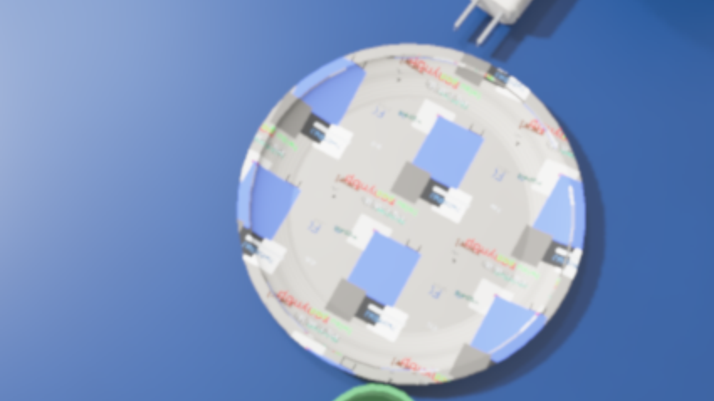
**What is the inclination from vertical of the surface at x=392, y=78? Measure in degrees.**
68

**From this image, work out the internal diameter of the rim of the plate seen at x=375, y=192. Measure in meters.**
0.144

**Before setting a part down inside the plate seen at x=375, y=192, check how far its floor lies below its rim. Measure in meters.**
0.009

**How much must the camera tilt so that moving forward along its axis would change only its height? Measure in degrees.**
14

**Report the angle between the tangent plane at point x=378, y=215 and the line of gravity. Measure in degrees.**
90

